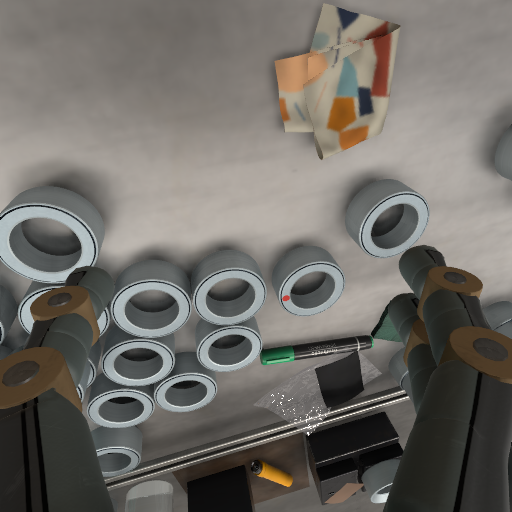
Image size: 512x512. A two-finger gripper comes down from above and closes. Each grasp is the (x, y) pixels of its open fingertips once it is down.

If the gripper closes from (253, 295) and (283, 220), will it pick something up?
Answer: No

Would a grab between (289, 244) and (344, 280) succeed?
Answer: Yes

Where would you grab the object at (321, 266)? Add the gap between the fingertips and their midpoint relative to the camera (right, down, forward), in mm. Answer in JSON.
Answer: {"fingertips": [[268, 296], [343, 265]], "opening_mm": 82, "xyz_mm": [51, 25, 338]}

